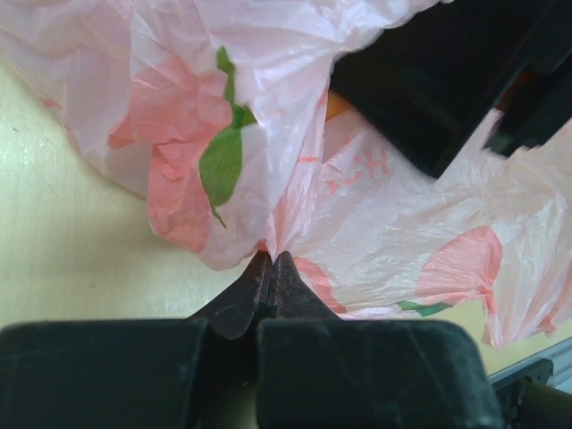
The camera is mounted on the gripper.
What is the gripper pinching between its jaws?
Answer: A thin plastic bag
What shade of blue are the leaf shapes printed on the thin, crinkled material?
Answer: They're green, not blue
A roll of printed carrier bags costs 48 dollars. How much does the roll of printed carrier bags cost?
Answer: 48 dollars
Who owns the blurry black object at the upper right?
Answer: Can't tell from the photo
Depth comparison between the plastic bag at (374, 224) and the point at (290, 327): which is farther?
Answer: the plastic bag at (374, 224)
